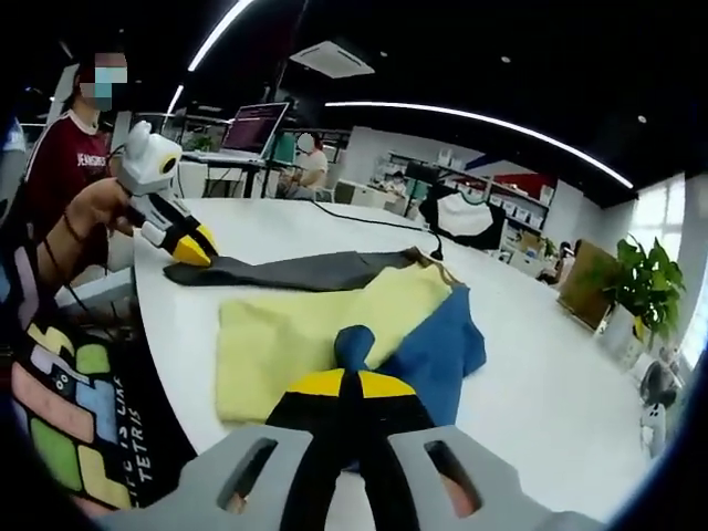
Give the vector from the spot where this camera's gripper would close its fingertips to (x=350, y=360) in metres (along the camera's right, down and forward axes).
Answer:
(-0.012, -0.005, -0.011)

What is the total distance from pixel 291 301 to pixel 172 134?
4.743 meters

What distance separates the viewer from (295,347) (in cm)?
15.4

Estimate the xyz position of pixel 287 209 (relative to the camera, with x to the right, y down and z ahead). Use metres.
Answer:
(-0.188, -0.161, 0.651)

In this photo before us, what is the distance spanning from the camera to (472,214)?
1.086 meters

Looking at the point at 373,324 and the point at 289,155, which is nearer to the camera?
the point at 373,324

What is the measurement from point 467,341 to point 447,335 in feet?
0.095

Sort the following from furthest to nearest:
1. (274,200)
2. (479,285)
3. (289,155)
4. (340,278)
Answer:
(289,155) > (274,200) > (479,285) > (340,278)

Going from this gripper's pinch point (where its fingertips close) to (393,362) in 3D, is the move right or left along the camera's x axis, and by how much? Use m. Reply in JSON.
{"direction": "right", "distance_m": 0.022}

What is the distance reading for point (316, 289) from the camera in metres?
0.270

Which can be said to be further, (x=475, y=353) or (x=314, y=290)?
(x=314, y=290)

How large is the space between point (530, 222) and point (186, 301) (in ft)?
17.026

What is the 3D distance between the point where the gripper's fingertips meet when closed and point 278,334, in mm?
81

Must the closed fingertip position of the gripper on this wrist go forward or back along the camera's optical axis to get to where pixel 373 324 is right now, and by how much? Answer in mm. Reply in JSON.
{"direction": "forward", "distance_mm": 75}

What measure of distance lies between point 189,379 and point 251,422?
5.4 centimetres

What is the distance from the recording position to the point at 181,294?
186 millimetres

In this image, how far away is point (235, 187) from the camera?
1.879 m

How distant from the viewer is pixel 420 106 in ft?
11.038

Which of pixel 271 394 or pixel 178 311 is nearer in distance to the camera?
pixel 271 394

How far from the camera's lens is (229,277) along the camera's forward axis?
237 millimetres

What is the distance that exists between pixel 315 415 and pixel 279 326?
0.395ft

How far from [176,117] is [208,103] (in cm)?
214.6

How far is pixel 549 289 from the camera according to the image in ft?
2.506

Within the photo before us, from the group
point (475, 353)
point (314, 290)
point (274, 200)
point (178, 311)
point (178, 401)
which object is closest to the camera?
point (178, 401)

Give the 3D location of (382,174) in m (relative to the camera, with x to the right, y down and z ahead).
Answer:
(0.818, -2.431, 5.903)

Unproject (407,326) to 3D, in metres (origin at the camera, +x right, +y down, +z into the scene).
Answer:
(0.055, 0.061, 0.218)

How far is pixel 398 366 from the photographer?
0.546ft
